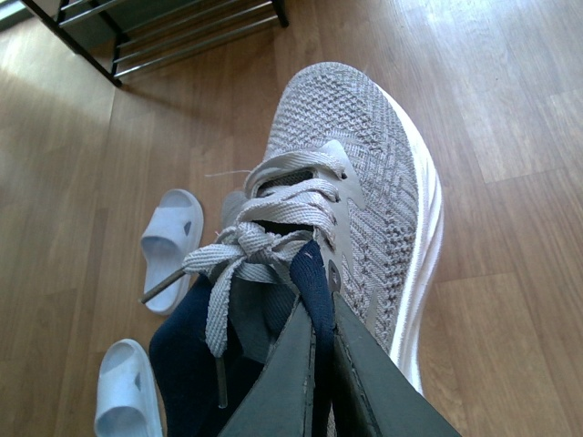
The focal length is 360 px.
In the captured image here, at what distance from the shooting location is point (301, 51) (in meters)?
0.775

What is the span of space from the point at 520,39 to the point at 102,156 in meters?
0.910

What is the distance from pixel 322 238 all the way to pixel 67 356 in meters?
0.809

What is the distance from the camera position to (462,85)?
62.1 cm

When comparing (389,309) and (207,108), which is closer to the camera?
(389,309)

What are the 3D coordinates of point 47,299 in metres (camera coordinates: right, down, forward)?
(-0.534, 0.169, 0.788)

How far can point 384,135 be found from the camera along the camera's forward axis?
0.175 meters

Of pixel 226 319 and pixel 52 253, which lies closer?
pixel 226 319

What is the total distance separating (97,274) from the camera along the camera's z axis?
2.507ft

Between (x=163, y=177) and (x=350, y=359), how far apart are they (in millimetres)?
786

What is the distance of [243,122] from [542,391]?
0.669m

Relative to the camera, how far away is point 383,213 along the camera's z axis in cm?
14.8

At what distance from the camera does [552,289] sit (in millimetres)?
481

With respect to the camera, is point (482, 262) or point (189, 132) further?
point (189, 132)

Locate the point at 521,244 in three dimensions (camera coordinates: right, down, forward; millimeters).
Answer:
(326, 30, 511)

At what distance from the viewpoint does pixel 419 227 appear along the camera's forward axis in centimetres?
14.5

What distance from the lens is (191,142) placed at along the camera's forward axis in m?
0.794
